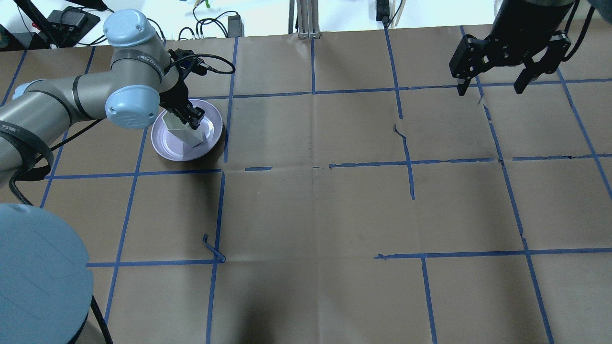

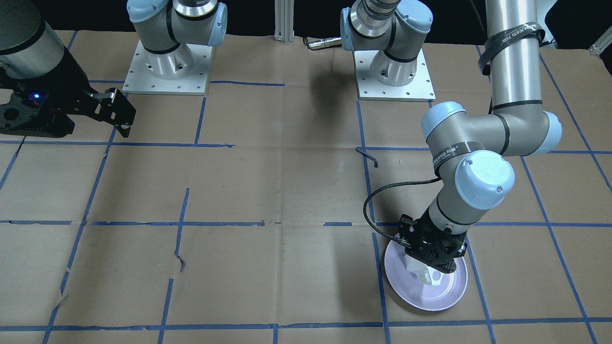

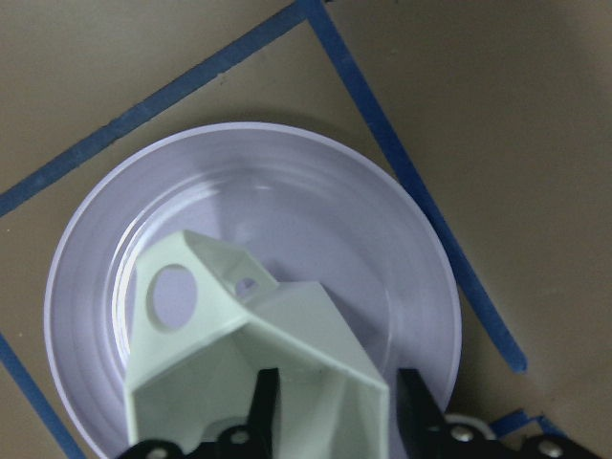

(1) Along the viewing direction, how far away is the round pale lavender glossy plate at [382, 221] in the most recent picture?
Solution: Around 21.2cm.
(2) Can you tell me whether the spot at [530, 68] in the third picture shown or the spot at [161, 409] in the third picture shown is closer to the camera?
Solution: The spot at [161, 409] in the third picture shown.
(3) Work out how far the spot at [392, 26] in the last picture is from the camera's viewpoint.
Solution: Around 21.3cm.
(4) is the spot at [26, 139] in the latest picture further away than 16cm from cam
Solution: Yes.
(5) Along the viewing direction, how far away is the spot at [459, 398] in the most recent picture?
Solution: Around 23.5cm.
